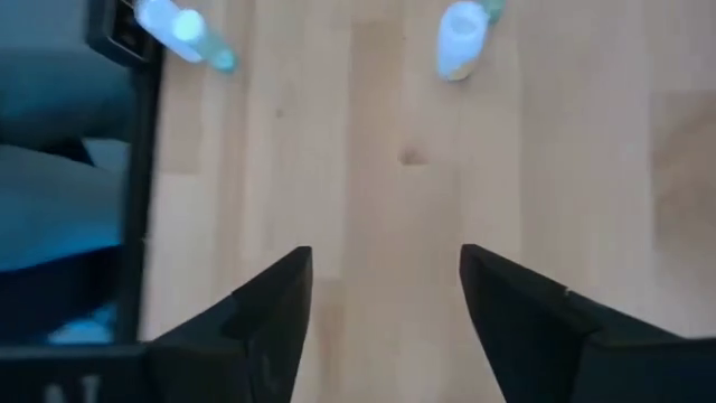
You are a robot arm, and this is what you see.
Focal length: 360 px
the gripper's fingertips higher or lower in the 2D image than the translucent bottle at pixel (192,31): Lower.
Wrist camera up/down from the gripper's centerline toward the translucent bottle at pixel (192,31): Up.
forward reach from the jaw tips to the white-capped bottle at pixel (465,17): 177 millimetres.
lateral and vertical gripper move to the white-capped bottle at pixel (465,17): Right: 62 millimetres and up: 86 millimetres.
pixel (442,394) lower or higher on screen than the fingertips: Lower.
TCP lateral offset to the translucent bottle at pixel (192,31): Left: 141 millimetres.
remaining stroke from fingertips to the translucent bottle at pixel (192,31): 213 millimetres.
